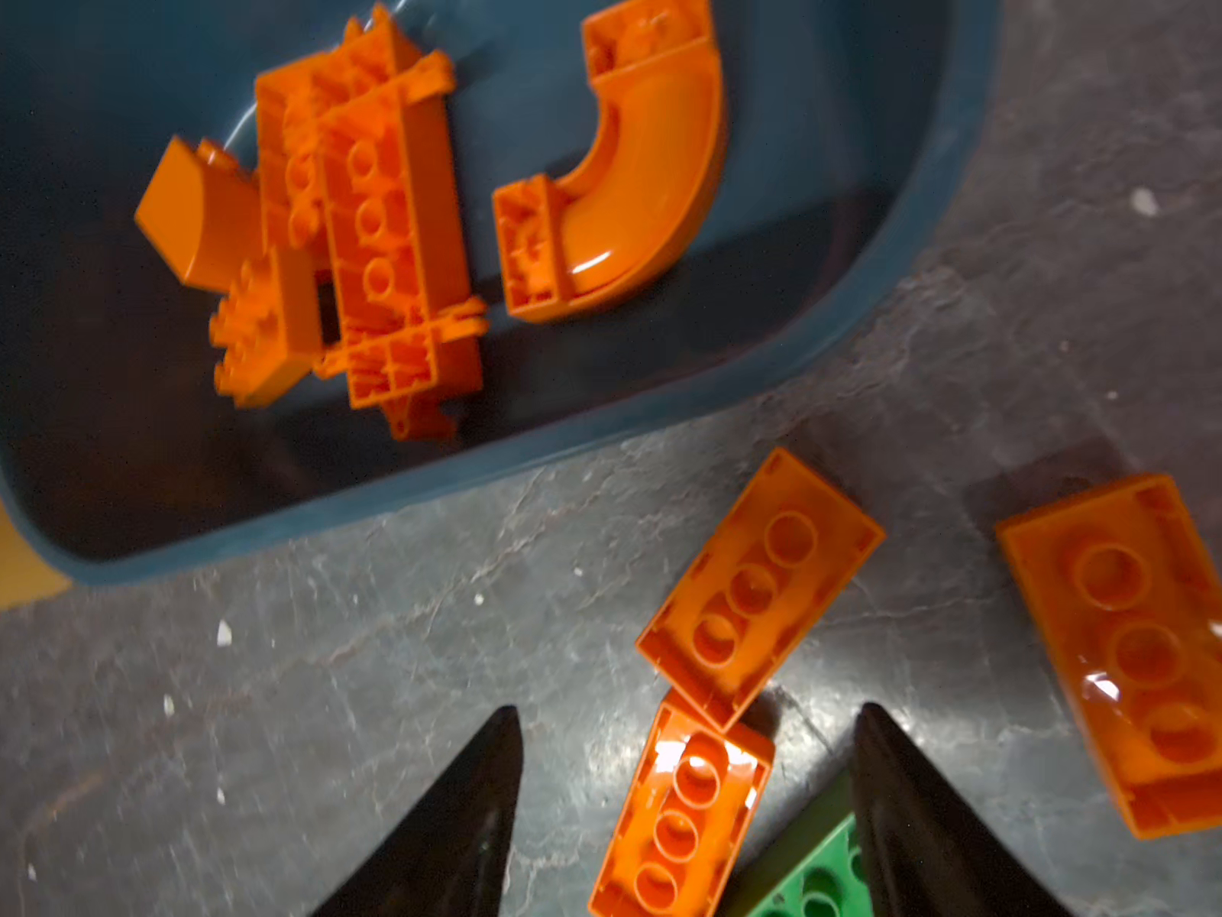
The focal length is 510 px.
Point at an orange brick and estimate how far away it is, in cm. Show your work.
Location: (698, 788)
Edges: (626, 800), (742, 843)
Size in the image = sqrt((742 - 626)**2 + (843 - 800)**2) = 124 px
True size ~ 3.3 cm
Depth = focal length * true size / size in the image = 510 * 3.3 / 124 = 13.6 cm
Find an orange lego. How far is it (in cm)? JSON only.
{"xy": [1191, 743], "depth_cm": 10.4}
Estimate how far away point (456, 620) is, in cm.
17.3
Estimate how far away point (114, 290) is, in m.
0.164
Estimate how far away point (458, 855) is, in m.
0.071
